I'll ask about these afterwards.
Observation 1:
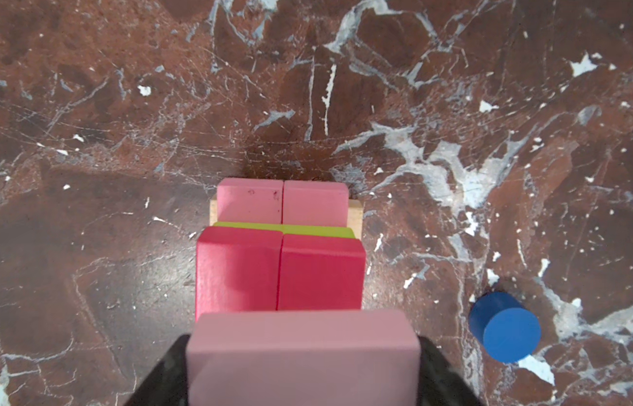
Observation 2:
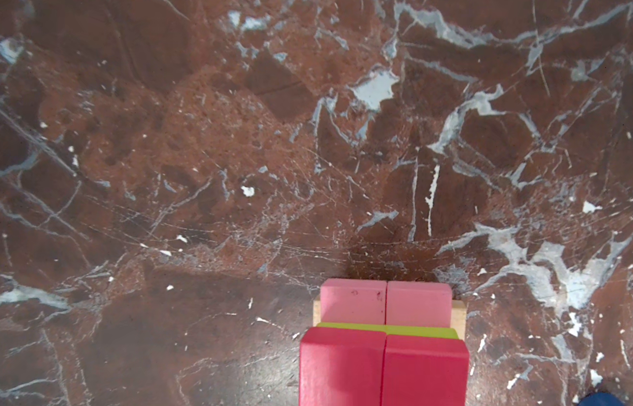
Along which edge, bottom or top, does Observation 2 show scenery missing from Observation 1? Top.
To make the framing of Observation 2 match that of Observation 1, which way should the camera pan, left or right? Right.
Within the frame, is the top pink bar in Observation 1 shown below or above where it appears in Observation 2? Above.
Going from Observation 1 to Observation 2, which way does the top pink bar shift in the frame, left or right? Right.
